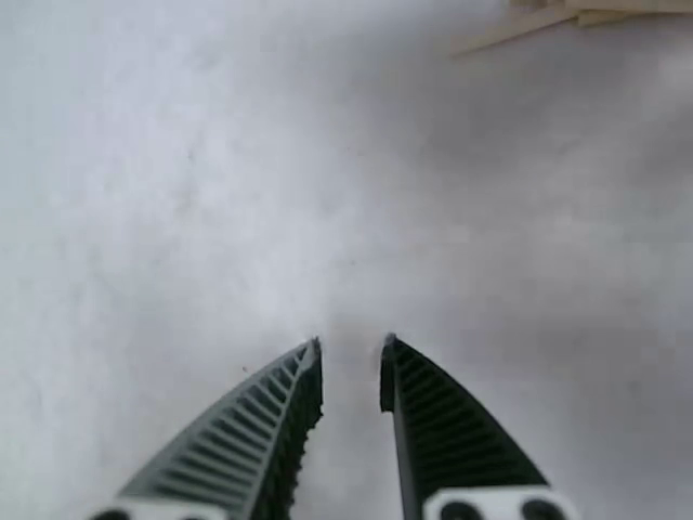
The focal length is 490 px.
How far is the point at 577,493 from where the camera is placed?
0.398 ft

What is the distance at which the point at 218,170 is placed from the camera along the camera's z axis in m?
0.17

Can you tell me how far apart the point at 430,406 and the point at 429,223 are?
6.4 centimetres

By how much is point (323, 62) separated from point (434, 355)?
106 mm

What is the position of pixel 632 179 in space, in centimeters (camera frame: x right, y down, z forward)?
(7.7, -2.2, 13.1)

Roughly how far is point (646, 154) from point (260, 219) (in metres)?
0.12

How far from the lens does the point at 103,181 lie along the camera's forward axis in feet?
0.62

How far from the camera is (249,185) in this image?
0.554ft

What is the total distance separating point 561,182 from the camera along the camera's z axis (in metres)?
0.14

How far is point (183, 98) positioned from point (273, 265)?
7.8cm

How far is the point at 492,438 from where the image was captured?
0.287 ft

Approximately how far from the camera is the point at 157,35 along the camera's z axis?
0.20 m

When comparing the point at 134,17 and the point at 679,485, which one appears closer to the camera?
the point at 679,485

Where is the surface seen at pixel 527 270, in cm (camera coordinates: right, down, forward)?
(5.0, 0.3, 13.5)

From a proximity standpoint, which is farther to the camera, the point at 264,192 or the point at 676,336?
the point at 264,192

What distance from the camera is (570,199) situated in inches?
5.32

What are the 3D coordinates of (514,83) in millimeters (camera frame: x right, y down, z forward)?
(50, -53, 146)

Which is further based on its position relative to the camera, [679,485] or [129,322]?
[129,322]

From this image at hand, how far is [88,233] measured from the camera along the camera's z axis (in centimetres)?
18.7

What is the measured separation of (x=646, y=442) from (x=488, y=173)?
8.0cm
